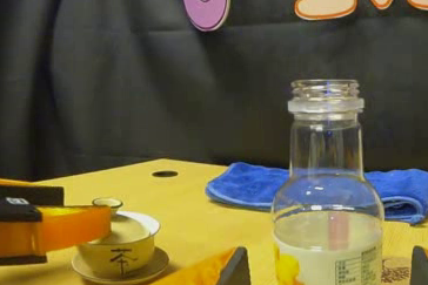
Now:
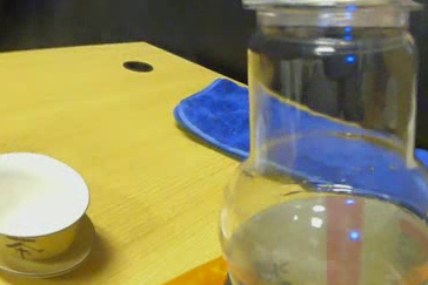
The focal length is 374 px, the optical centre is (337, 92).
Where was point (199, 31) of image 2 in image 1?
[206, 137]
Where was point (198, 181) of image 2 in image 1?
[237, 227]
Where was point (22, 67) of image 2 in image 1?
[67, 184]
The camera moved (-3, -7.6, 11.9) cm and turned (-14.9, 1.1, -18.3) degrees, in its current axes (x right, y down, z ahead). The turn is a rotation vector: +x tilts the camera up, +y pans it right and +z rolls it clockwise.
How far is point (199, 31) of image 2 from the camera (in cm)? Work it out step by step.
In image 1: (206, 137)
Lens distortion: too large to triangulate
Estimated depth ≈ 69.9 cm
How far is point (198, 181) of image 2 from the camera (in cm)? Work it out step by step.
In image 1: (237, 227)
Lens distortion: too large to triangulate
Estimated depth ≈ 36.0 cm
